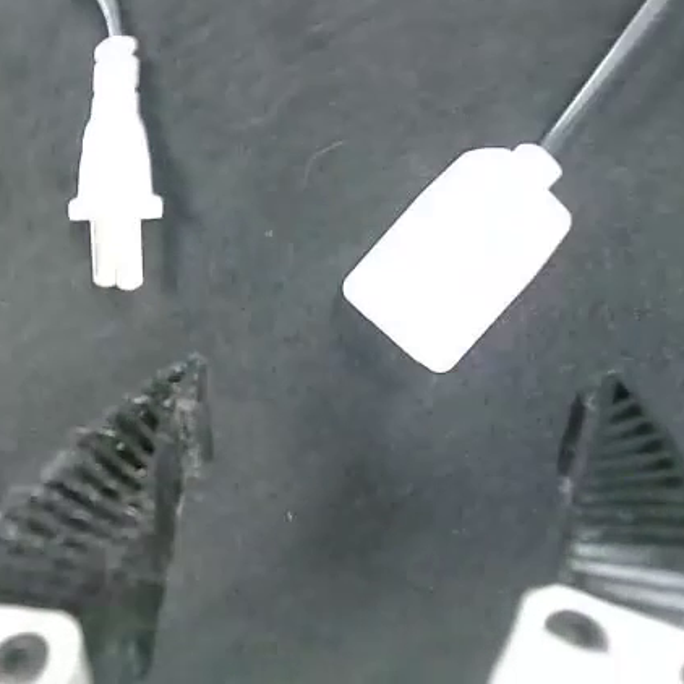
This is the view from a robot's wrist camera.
depth of the white two-prong plug
Answer in m. Just the number. 0.17
width check, the flat white outlet socket vs 0.021 m: is it wider Yes.
Whats the length of the flat white outlet socket
Answer in m. Just the number. 0.06
Tell me the distance from the viewpoint to the flat white outlet socket. Answer in m. Just the number. 0.17
